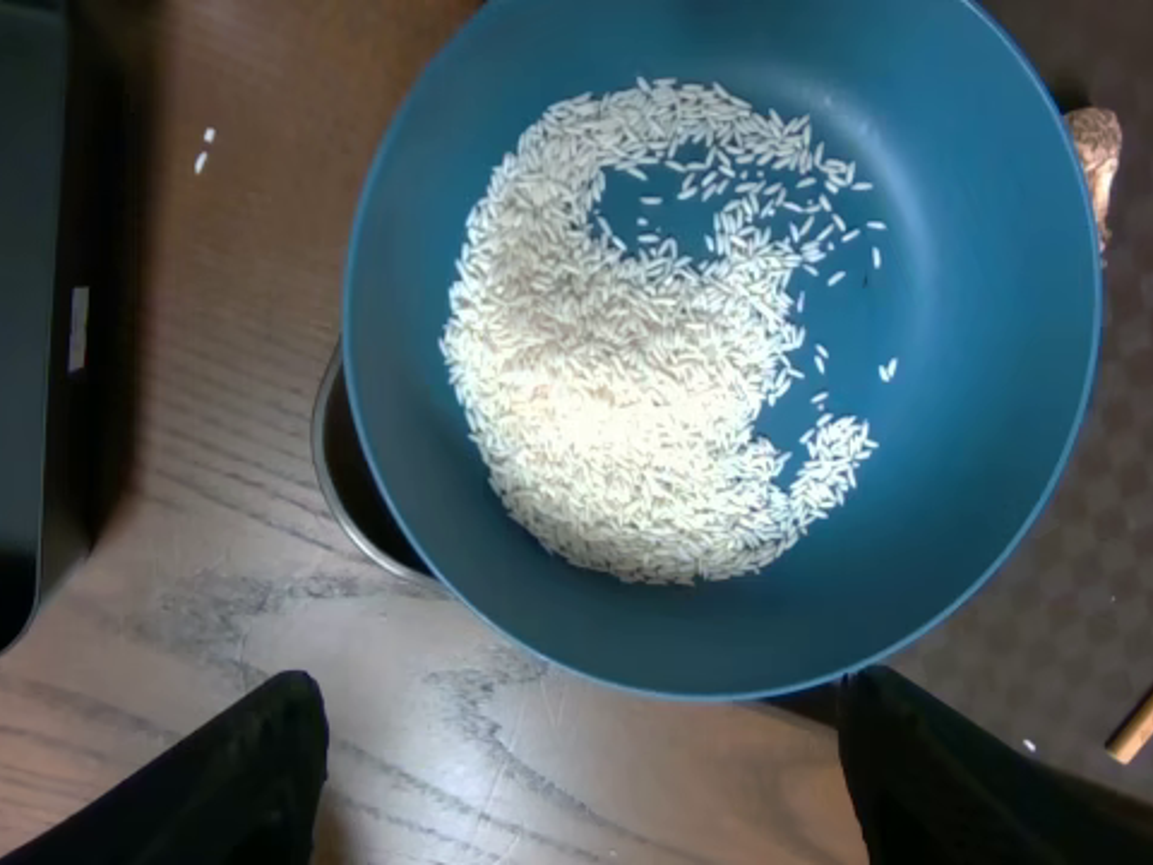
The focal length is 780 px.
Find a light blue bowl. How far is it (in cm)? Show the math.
Position in the image: (906, 73)
Edge pixels: (344, 349), (1096, 349)
Size in the image = 1096 - 344 = 752 px
True size ≈ 19.9 cm
Distance = focal length · true size / size in the image = 780 · 19.9 / 752 = 20.6 cm
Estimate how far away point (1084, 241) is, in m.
0.21
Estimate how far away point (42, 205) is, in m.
0.22
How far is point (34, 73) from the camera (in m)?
0.22
